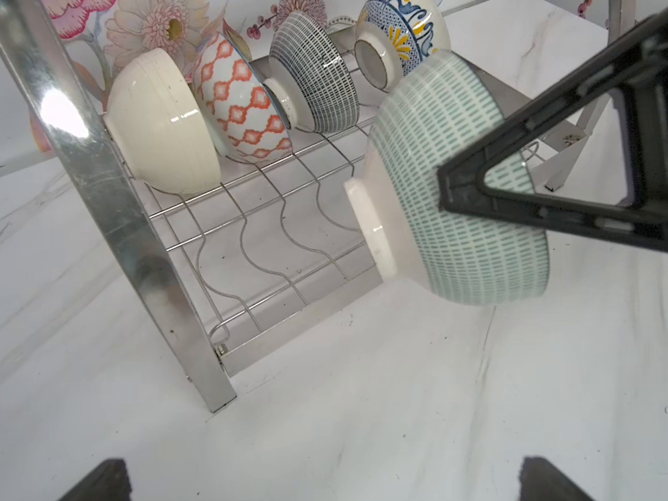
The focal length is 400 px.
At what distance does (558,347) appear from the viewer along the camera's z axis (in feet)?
1.06

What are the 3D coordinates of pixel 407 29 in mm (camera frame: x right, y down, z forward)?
(69, -197, 388)

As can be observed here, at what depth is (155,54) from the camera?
0.31 metres

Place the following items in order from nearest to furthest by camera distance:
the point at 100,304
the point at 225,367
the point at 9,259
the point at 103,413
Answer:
the point at 225,367
the point at 103,413
the point at 100,304
the point at 9,259

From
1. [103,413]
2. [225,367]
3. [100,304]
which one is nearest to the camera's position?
[225,367]

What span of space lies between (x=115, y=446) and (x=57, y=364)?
0.09m

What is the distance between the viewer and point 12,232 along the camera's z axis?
0.39 m

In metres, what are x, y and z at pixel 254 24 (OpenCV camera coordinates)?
(-0.109, -0.287, 0.550)

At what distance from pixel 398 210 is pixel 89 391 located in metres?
0.28

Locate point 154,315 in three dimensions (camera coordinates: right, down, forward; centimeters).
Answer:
(-8.8, 3.0, 19.7)

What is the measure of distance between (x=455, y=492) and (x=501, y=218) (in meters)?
0.20

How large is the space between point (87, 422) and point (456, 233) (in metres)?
0.29

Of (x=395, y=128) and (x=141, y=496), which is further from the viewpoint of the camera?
(x=141, y=496)

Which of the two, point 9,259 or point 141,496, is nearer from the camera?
point 141,496

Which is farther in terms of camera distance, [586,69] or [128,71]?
[128,71]

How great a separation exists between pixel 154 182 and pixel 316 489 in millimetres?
251

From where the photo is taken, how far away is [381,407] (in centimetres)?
29.6

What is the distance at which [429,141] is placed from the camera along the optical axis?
149 millimetres

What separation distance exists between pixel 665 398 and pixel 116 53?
620 millimetres

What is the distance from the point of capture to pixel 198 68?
0.33 m

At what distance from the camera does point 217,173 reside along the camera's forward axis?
0.34 meters

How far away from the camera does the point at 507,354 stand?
32.1 centimetres

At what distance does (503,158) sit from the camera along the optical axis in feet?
0.43
